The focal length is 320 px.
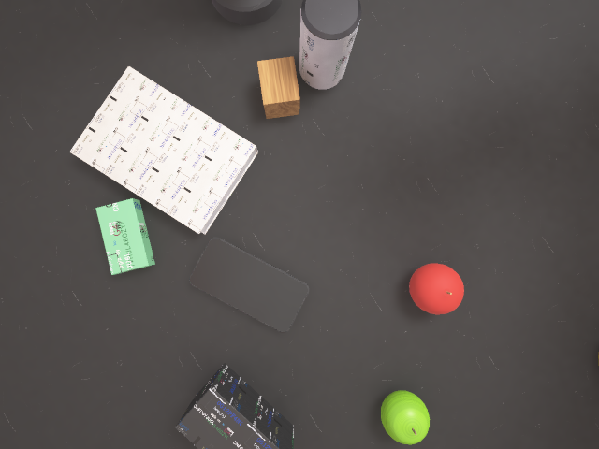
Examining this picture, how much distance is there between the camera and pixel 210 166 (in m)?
0.425

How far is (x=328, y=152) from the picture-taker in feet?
1.507

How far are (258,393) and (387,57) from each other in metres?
0.513

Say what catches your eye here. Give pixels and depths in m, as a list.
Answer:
- can [327, 39]: 0.346 m
- box [125, 236]: 0.426 m
- block [279, 87]: 0.413 m
- book [165, 151]: 0.425 m

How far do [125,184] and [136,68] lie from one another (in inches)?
6.95

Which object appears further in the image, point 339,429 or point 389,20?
point 389,20

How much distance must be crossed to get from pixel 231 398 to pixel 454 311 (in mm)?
319

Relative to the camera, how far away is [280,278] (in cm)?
44.0

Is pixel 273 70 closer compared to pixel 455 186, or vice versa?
pixel 273 70

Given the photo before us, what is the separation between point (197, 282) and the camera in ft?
1.437

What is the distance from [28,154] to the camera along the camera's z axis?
451 millimetres

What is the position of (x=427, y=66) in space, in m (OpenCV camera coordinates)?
(0.188, -0.231, 0.469)

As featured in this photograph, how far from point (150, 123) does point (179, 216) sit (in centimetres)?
13.2

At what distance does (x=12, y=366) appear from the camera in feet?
1.430

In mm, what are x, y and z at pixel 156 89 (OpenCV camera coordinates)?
(-192, -182, 430)

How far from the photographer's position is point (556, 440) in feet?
1.456

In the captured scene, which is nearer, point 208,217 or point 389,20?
point 208,217

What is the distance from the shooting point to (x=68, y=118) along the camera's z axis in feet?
1.493
